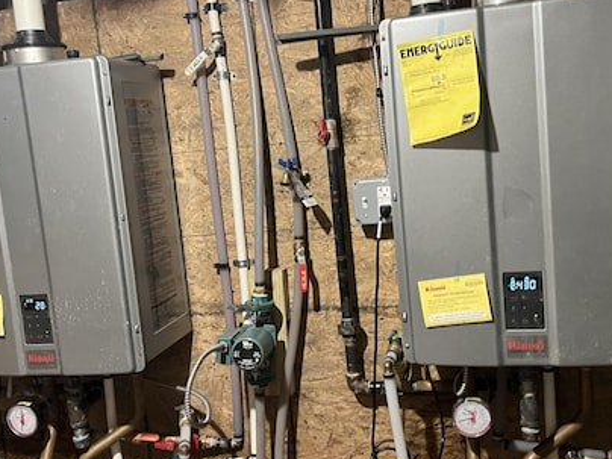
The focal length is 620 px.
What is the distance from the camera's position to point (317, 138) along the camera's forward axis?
4.98ft

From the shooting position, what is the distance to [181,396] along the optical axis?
169cm

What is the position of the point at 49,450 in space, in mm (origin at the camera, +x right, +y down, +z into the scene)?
(-669, 576, 1664)

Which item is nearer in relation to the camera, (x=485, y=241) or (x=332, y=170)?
(x=485, y=241)

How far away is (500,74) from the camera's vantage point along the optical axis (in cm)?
113

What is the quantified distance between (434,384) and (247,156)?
727 millimetres

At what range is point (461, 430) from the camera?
4.49 feet

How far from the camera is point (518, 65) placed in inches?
44.0

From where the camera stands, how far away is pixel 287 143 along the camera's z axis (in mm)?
1465

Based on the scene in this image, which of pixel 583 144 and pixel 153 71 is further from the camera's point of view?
pixel 153 71

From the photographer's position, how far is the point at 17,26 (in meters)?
1.44

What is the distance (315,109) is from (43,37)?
652 millimetres

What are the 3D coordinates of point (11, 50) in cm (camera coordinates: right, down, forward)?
(-67, -41, 143)

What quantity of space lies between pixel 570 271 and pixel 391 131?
432 millimetres

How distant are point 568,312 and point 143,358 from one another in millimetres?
908

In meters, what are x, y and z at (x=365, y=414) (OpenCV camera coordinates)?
(0.15, 0.47, 1.59)

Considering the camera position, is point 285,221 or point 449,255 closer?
point 449,255

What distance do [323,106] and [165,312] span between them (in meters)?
0.63

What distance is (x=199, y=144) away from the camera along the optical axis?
160 centimetres

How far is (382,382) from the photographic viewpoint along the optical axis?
155 cm

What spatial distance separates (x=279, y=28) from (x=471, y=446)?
3.59 ft
